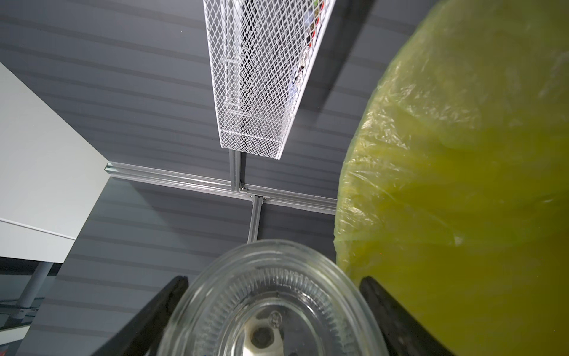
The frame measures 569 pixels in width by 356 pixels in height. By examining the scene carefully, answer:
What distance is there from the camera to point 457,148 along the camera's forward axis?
16.6 cm

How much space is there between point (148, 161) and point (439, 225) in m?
0.783

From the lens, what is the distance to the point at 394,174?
0.189 metres

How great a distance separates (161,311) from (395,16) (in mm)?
371

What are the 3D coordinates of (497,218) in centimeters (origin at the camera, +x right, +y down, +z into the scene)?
(18.9, 3.4, 17.0)

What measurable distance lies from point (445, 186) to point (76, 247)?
905mm

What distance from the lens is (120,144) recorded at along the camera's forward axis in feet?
2.021

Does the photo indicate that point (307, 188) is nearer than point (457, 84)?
No

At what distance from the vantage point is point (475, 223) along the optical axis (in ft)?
0.569

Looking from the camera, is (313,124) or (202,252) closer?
(313,124)

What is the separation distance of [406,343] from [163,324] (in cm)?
8.4

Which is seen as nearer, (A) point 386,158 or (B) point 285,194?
(A) point 386,158

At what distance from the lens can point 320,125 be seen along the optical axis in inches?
17.96

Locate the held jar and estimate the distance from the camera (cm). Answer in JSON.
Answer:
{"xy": [215, 277], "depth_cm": 7.5}

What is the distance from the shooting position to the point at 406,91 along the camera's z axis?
161mm

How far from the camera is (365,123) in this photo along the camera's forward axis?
0.194 metres

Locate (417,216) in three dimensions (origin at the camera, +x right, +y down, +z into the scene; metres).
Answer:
(0.132, 0.036, 0.185)

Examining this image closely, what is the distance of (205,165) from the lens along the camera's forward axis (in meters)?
0.668
